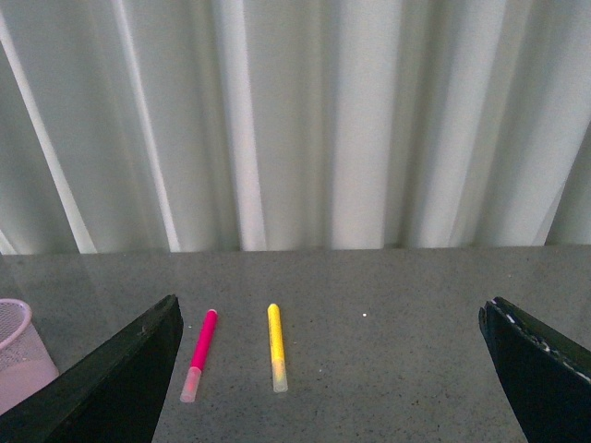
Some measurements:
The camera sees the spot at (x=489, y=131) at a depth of 58.2 cm.
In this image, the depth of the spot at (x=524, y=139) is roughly 58.2 cm.
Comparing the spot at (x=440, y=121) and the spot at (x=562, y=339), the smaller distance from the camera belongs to the spot at (x=562, y=339).
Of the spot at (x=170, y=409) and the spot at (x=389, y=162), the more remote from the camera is the spot at (x=389, y=162).
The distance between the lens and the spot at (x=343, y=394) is 40.0 cm.
